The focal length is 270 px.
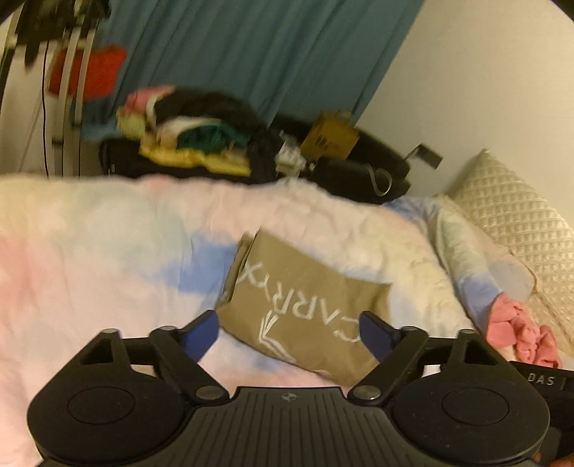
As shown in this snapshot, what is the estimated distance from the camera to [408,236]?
2.439 ft

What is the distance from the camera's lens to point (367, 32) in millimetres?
1229

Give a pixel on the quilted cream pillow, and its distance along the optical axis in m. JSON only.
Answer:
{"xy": [517, 223], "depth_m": 0.926}

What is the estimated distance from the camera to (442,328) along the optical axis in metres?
0.515

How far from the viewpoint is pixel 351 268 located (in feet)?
1.695

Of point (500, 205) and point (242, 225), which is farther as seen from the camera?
point (500, 205)

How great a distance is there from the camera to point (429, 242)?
0.867m

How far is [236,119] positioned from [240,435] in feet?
3.939

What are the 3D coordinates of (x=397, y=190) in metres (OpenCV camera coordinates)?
(0.602, -0.331, 1.356)

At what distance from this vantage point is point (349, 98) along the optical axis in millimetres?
1588

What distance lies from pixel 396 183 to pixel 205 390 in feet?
4.893

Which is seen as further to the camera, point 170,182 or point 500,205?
point 500,205

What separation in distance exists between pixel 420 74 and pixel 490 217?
101.5 cm

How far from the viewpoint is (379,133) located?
1642 millimetres

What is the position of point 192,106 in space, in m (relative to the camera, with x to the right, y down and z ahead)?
(-0.398, -0.602, 0.946)

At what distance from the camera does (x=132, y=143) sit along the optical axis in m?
0.912

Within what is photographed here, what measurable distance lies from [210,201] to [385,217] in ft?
1.709

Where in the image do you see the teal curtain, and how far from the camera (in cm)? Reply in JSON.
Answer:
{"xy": [251, 54], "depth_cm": 117.1}

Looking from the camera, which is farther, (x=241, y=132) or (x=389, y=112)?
(x=389, y=112)

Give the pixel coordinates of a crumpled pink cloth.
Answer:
[520, 334]
